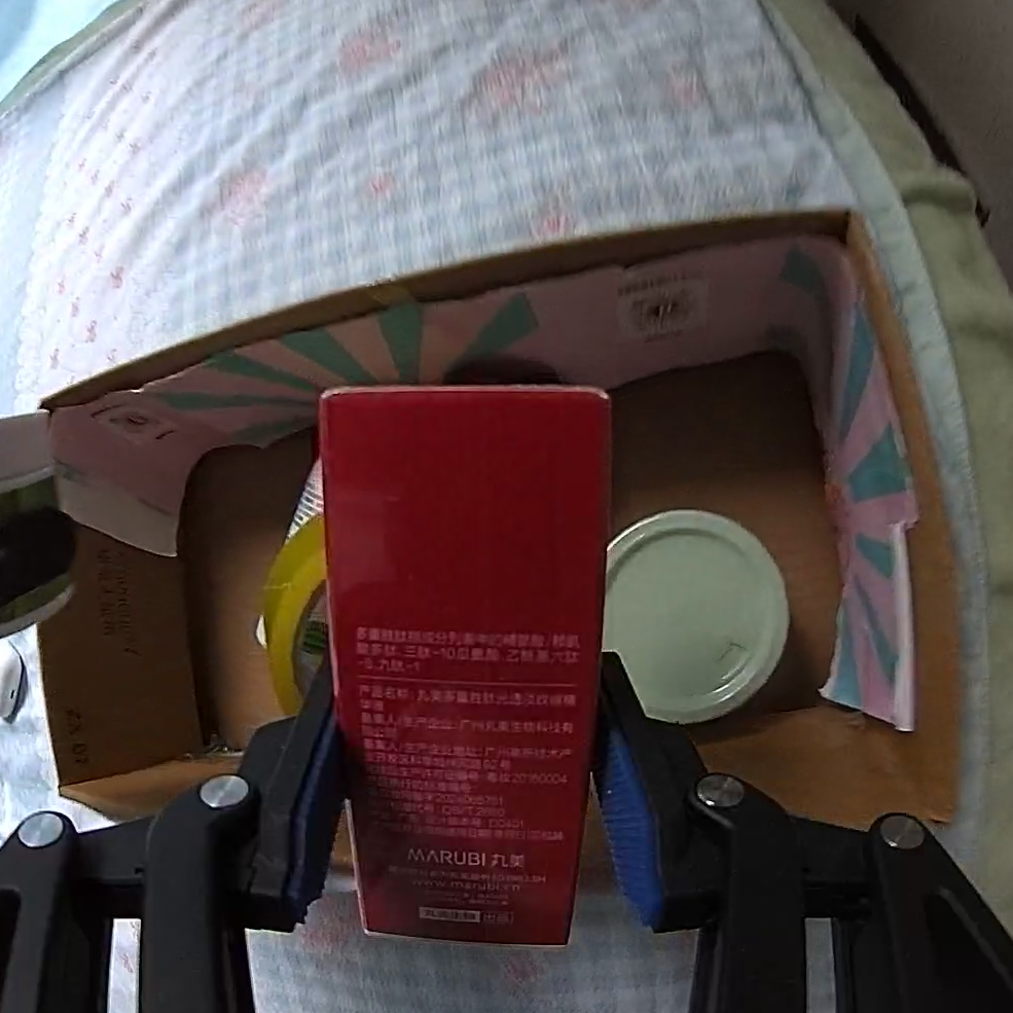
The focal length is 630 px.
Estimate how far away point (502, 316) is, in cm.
18.7
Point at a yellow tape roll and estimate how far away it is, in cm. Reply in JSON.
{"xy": [296, 622], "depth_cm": 18.6}
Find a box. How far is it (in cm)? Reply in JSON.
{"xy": [426, 286], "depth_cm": 17.3}
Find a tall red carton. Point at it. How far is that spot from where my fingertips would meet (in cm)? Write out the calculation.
Where the fingertips would meet: at (470, 682), depth ≈ 12.9 cm
Tall red carton: at (471, 622), depth ≈ 8.7 cm
Forward = object depth - fingertip depth = 8.7 - 12.9 = -4.2 cm
Right of the fingertips ≈ 0.0 cm
Down from the fingertips ≈ -2.1 cm
Straight-line distance = √(forward² + right² + down²) = √((-4.2)² + 0.0² + (-2.1)²) = 4.7 cm
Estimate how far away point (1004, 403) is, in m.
0.199
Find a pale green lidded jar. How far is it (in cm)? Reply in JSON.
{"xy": [697, 617], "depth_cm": 18.5}
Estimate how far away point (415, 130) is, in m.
0.293
